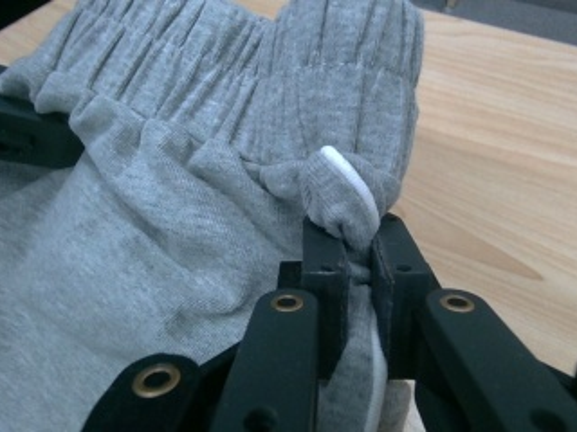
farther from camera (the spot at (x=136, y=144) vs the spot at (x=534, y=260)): The spot at (x=534, y=260).
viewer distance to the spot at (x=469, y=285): 181 mm.
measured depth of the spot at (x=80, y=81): 123 mm.
